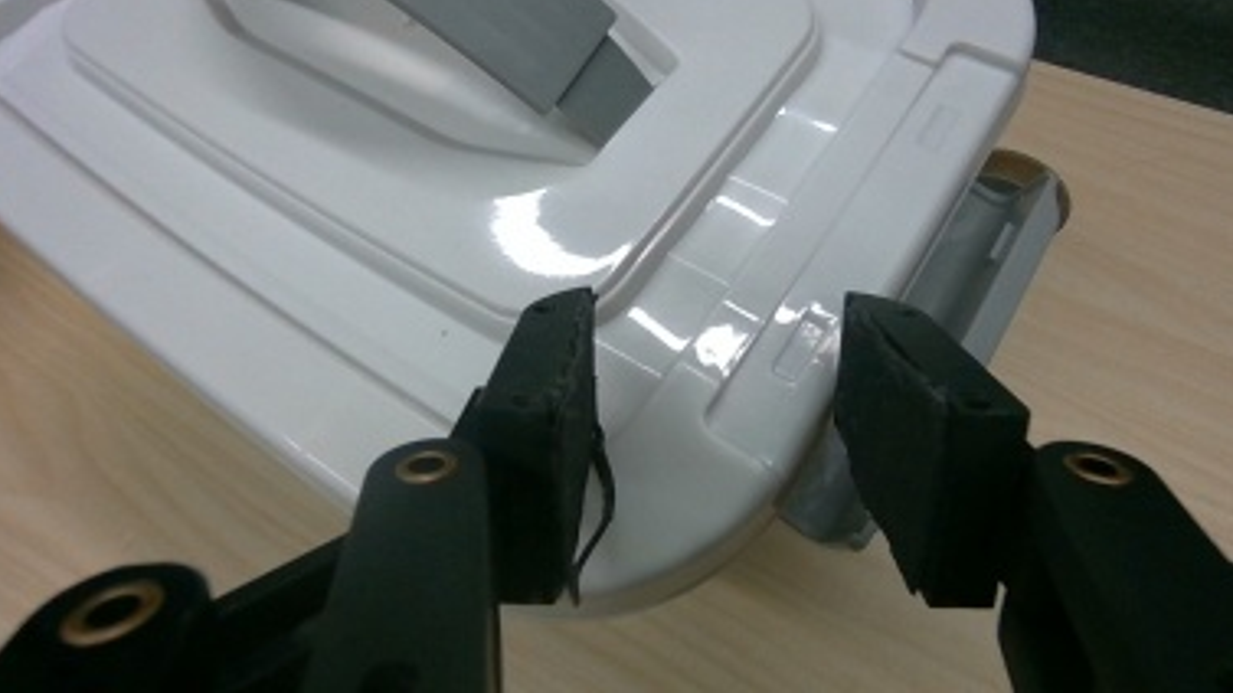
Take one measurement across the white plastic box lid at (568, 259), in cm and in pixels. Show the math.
Real size ≈ 16.0 cm
Opposite edges: (50, 259), (920, 259)
Size in pixels = 920 - 50 = 870 px
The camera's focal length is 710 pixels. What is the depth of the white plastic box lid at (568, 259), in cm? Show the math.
Distance = focal length · real size / size in pixels = 710 · 16.0 / 870 = 13.1 cm
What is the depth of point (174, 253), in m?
0.134
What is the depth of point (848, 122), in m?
0.142
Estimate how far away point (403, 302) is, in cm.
12.4
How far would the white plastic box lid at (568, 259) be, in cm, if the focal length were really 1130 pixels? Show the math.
Distance = focal length · real size / size in pixels = 1130 · 16.0 / 870 = 20.8 cm
